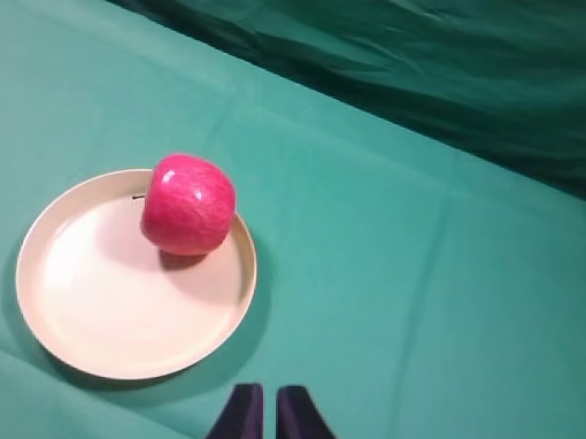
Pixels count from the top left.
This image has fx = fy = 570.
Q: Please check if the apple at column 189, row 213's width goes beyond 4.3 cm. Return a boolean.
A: True
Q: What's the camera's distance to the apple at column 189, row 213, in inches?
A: 16.1 in or so.
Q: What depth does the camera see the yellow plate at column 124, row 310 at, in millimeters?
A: Estimated at 449 mm.
